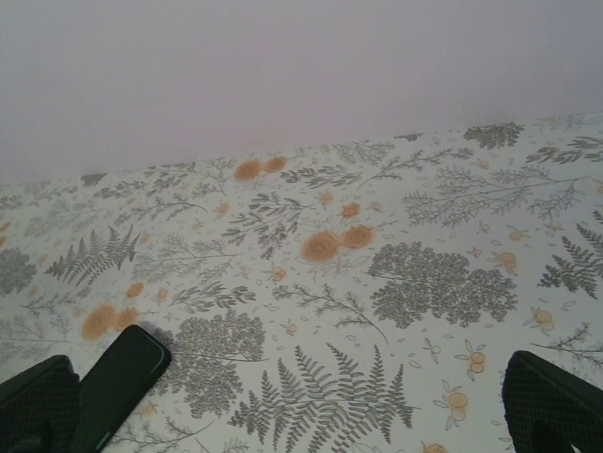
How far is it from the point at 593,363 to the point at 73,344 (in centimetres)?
51.0

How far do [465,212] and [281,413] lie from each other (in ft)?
0.835

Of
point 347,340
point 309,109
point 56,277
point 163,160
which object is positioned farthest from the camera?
point 163,160

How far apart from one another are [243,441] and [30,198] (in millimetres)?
622

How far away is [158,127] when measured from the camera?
0.597 metres

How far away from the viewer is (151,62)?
511mm

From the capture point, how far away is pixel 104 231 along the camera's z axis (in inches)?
23.86

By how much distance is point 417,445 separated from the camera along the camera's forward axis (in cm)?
31.4

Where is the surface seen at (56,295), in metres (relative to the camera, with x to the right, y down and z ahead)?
(-0.326, 0.092, 0.555)

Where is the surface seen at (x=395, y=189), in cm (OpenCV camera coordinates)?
(10.2, -4.0, 47.1)

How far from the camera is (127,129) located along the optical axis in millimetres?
613

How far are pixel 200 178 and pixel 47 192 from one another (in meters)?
0.328

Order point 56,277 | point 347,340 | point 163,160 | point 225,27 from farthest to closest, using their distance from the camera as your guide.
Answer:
point 163,160 > point 56,277 > point 225,27 > point 347,340

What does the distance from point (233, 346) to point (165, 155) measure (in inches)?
13.72

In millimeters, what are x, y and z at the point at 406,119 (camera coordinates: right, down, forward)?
(122, -124, 502)

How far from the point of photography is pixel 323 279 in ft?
1.414

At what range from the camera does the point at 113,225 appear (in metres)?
0.608

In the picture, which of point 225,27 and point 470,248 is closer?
point 470,248

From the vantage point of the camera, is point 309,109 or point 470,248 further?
point 309,109

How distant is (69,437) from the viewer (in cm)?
9.0

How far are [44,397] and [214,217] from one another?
46.9 centimetres

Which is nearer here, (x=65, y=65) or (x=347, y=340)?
(x=347, y=340)

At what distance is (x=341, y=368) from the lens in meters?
0.368
